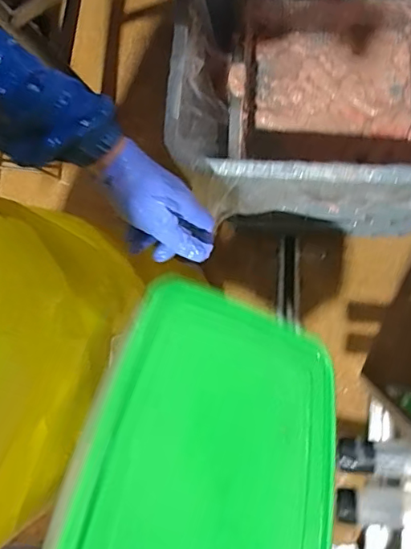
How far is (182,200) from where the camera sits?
1.755 ft

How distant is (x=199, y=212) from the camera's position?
1.850 ft

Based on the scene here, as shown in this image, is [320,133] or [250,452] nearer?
[250,452]

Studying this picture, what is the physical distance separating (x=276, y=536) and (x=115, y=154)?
0.390 meters

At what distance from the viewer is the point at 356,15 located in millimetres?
805

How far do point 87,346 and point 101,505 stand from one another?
17.5 cm

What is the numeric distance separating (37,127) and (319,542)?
0.472m

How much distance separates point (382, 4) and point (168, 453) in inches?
28.41

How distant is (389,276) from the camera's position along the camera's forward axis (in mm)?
1334

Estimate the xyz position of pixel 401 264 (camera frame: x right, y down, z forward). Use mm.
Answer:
(525, -32, 1329)

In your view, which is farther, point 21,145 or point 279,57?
point 279,57

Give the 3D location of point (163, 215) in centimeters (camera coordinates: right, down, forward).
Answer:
(-4.0, -6.3, 51.5)

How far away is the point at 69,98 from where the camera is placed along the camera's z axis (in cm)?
46.6

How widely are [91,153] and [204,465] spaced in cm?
31.5

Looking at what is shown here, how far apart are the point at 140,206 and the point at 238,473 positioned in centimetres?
27.6

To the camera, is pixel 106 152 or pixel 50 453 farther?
pixel 50 453

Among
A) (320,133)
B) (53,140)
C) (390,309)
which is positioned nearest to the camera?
(53,140)

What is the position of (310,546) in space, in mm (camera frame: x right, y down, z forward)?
(105, 251, 539)

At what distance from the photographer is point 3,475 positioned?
496 millimetres

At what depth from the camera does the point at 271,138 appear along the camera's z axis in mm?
899

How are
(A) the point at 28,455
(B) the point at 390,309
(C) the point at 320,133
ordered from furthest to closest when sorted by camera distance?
1. (B) the point at 390,309
2. (C) the point at 320,133
3. (A) the point at 28,455

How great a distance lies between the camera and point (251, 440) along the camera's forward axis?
560 mm

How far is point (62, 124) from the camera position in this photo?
18.40 inches
